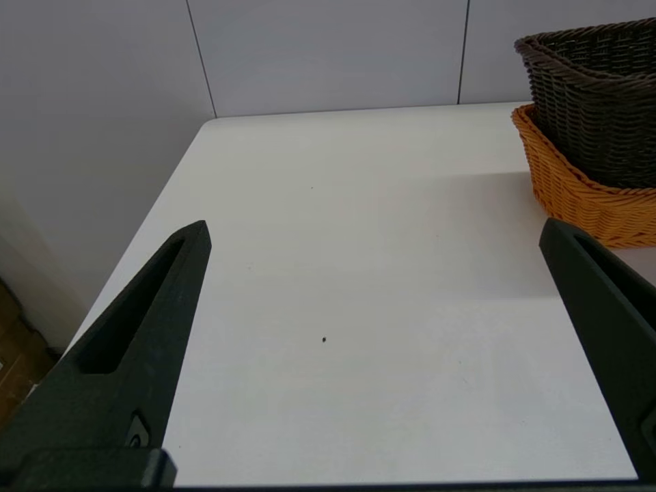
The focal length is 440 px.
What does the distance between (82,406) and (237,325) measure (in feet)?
1.048

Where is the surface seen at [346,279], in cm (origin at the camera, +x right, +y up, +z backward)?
(1.8, -3.2, -41.5)

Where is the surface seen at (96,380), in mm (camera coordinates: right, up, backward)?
(-37, -21, -72)

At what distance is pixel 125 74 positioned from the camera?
655 mm

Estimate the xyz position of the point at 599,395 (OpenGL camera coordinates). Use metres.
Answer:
(0.197, -0.109, -0.307)

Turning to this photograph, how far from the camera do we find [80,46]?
2.066ft

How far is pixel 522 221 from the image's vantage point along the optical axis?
465mm

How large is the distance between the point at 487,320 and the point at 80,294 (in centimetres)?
88.9

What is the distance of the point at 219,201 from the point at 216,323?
0.612ft

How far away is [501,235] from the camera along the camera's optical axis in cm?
44.9

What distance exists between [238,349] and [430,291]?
17.5 cm

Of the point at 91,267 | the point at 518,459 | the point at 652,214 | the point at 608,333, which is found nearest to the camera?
the point at 608,333

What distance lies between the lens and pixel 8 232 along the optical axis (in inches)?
33.76

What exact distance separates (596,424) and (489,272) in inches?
6.15

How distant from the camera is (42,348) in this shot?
1084 millimetres

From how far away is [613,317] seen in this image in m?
0.088

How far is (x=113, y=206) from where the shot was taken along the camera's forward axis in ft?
2.638

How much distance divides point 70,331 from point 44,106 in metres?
0.577

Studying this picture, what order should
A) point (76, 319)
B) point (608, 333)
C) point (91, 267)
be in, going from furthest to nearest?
point (76, 319), point (91, 267), point (608, 333)

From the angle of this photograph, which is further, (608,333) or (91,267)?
(91,267)

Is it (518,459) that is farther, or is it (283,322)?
(283,322)

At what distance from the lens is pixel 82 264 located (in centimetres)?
90.0

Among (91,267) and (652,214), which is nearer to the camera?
(652,214)
